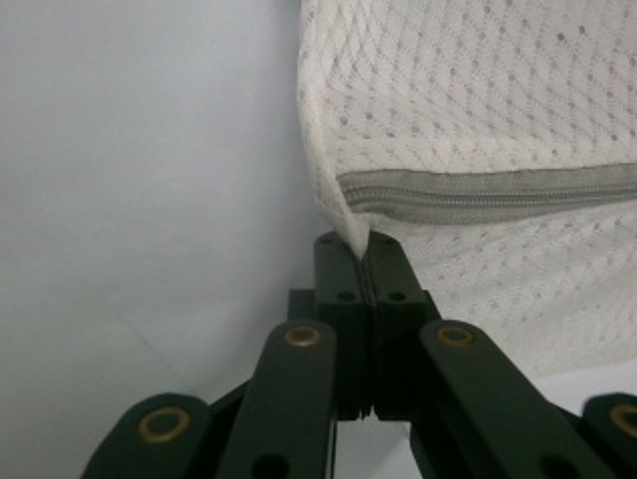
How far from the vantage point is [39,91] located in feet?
0.33

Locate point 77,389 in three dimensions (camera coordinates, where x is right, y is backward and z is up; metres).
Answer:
(-0.055, -0.098, -0.034)

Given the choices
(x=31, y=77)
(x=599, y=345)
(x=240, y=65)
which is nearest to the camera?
(x=31, y=77)

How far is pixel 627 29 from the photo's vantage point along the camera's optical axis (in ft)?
0.51

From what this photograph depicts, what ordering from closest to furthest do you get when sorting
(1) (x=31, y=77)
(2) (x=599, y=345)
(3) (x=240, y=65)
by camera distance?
(1) (x=31, y=77), (3) (x=240, y=65), (2) (x=599, y=345)

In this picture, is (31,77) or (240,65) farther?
(240,65)

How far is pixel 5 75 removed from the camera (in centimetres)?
9.9

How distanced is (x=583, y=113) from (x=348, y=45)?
0.307ft

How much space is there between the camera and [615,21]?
15.4 cm

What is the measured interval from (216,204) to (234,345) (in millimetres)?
37

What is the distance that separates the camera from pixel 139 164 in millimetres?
109

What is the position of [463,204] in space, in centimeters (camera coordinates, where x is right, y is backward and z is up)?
(4.0, -12.0, 1.0)

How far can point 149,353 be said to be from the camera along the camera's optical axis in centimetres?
10.5

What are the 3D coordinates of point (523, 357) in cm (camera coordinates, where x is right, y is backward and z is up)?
(7.0, -15.0, -4.0)

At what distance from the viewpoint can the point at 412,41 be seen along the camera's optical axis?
0.12m

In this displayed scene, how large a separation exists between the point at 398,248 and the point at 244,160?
5.1cm

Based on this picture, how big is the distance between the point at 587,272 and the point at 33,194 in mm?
172

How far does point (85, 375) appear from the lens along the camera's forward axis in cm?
9.9

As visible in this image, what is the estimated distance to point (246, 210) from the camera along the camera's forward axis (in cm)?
12.0

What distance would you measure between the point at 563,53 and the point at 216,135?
0.12m

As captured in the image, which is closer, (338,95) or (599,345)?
(338,95)

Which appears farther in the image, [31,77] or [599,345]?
[599,345]

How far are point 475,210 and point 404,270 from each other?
0.05m
